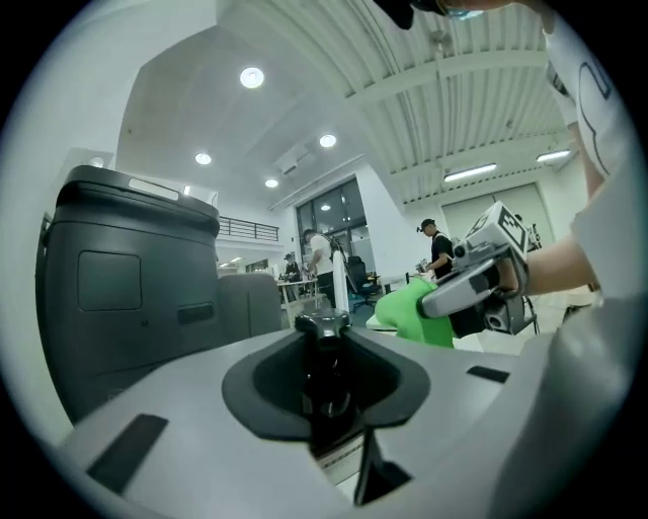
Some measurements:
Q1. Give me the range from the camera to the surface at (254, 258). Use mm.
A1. 6039

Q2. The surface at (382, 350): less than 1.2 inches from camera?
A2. no

